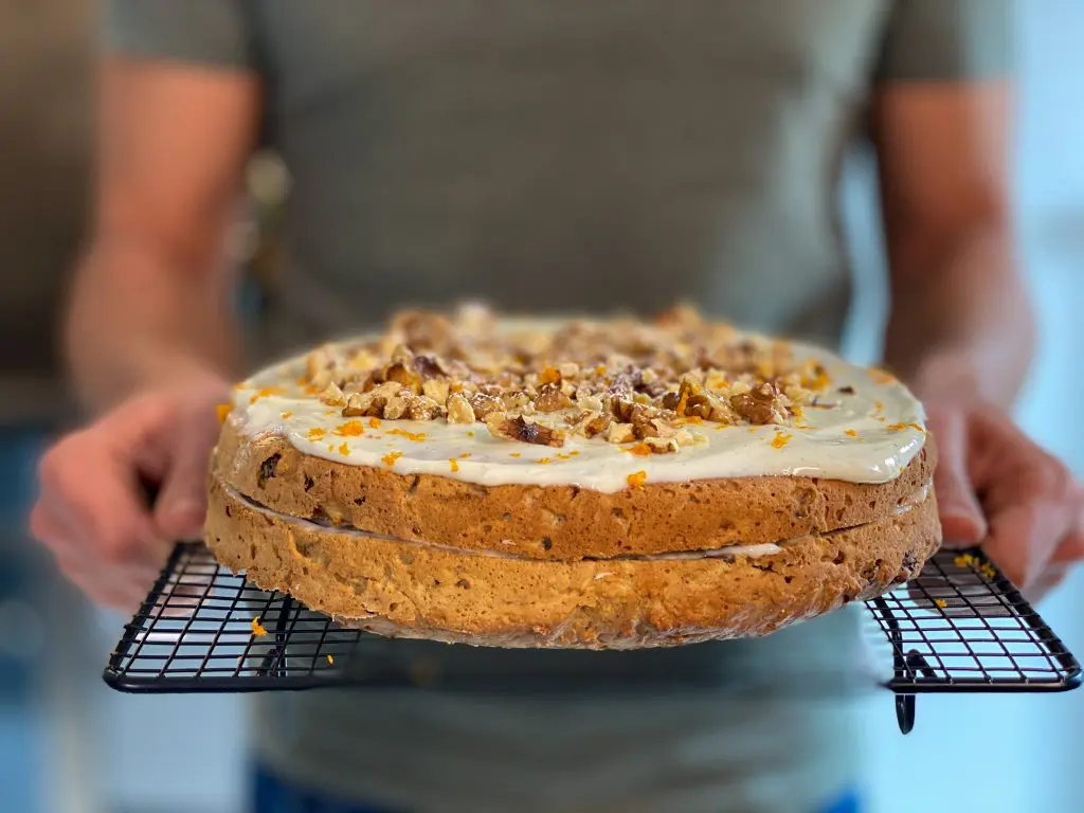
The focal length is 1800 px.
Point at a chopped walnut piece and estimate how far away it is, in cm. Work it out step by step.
Location: (523, 431)
Edge pixels: (486, 420), (563, 440)
Size in the image = sqrt((563 - 486)^2 + (440 - 420)^2) = 80 px
True size ≈ 2.5 cm
Depth = focal length * true size / size in the image = 1800 * 2.5 / 80 = 56.2 cm
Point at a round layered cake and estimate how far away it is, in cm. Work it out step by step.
Location: (575, 481)
Edge pixels: (212, 481), (927, 486)
Size in the image = sqrt((927 - 212)^2 + (486 - 481)^2) = 715 px
True size ≈ 21.8 cm
Depth = focal length * true size / size in the image = 1800 * 21.8 / 715 = 54.9 cm
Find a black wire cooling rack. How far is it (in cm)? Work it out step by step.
Location: (317, 649)
Edge pixels: (120, 642), (1076, 665)
Size in the image = sqrt((1076 - 120)^2 + (665 - 642)^2) = 956 px
True size ≈ 29.6 cm
Depth = focal length * true size / size in the image = 1800 * 29.6 / 956 = 55.7 cm
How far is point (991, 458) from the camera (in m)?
0.636
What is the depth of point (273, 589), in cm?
55.8
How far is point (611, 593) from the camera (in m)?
0.530
